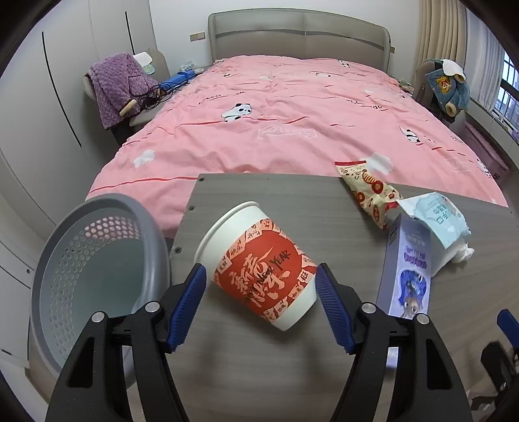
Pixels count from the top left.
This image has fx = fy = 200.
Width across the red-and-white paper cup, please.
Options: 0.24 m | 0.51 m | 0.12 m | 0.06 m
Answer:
0.06 m
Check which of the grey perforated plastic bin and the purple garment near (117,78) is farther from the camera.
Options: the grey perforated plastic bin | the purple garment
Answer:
the purple garment
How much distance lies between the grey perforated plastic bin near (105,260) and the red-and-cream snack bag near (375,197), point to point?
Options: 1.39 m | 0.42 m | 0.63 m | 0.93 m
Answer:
0.42 m
